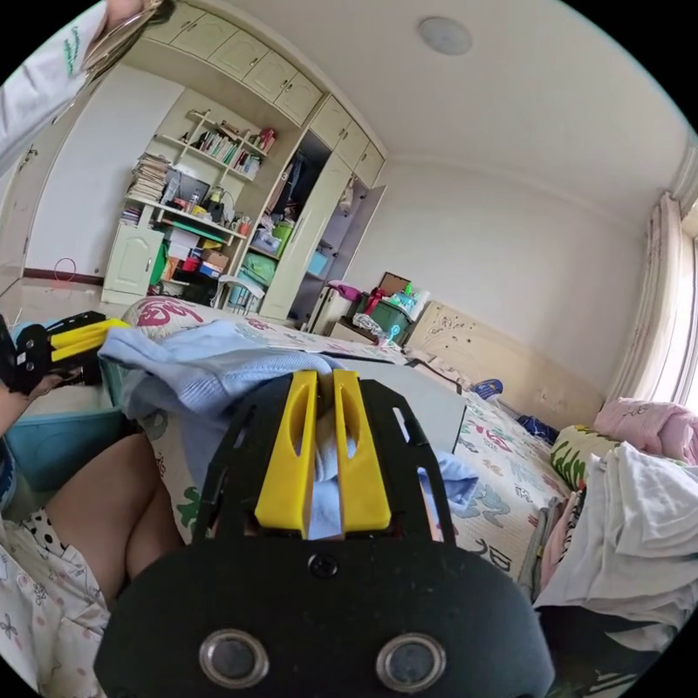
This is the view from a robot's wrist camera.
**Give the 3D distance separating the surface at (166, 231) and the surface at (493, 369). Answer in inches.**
157.7

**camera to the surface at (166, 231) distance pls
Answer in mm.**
2167

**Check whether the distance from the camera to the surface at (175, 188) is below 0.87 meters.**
No

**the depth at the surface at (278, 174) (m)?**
2.621

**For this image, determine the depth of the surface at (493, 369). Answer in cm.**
257.2

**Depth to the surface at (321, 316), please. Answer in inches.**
129.4

